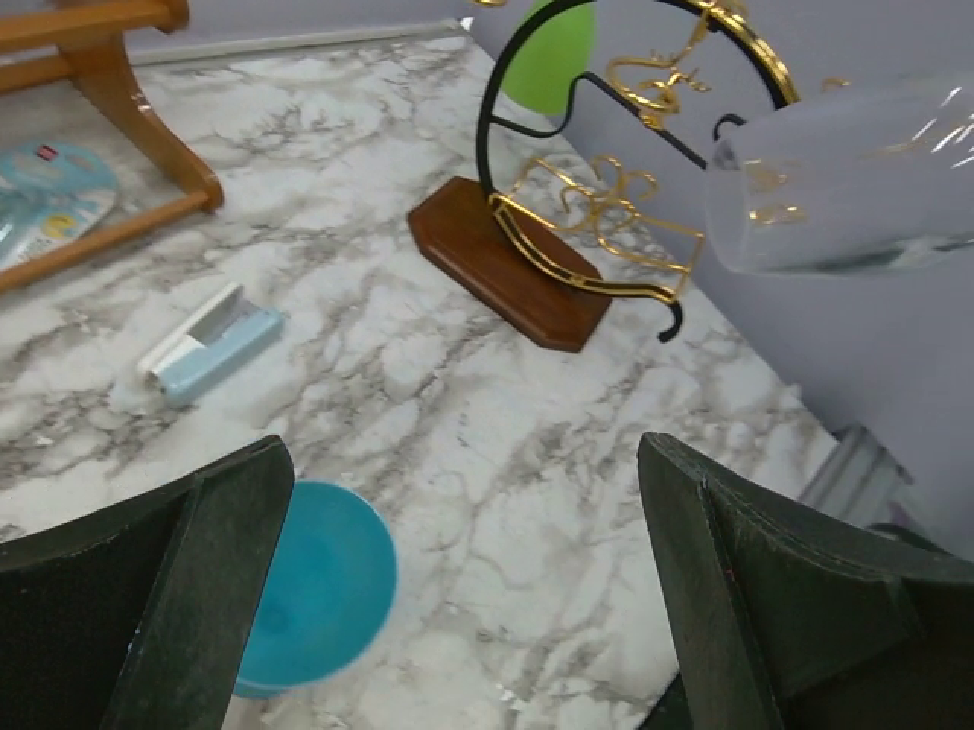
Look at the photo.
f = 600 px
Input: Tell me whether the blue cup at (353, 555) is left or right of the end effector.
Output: Pretty sure it's left.
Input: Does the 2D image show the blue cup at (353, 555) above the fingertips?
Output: No.
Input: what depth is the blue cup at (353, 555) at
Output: Estimated at 29.0 cm.
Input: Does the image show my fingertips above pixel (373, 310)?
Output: No.
